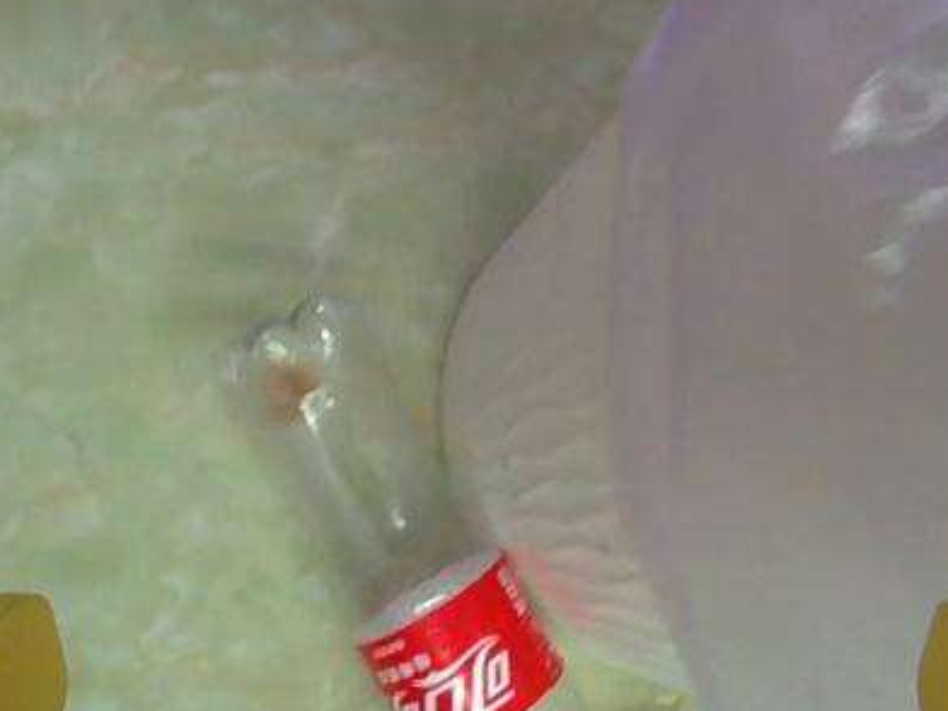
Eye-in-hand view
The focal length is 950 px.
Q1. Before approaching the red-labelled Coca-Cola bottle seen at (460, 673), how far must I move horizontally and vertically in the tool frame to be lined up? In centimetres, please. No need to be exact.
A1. 1 to the left and 19 down

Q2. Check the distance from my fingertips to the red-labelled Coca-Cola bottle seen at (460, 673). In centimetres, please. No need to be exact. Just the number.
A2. 24

